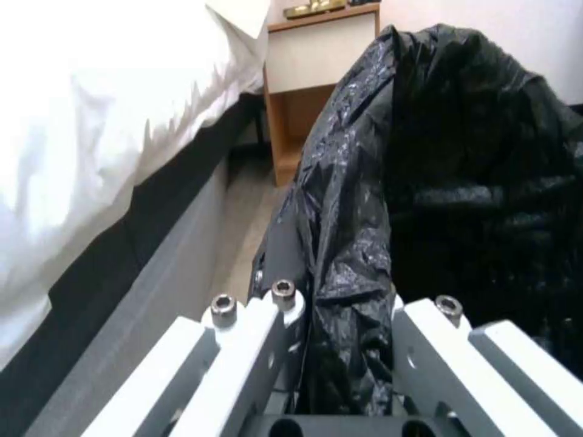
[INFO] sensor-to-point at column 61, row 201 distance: 28.8 centimeters
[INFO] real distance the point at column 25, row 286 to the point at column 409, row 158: 33.8 centimeters
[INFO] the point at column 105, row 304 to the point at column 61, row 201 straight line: 15.4 centimeters
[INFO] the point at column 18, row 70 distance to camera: 25.9 centimeters
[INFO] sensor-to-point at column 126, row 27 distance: 40.9 centimeters
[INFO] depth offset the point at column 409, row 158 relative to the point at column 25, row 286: -9.3 centimeters
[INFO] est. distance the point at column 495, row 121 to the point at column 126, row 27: 45.4 centimeters
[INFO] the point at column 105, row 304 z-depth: 40.2 centimeters
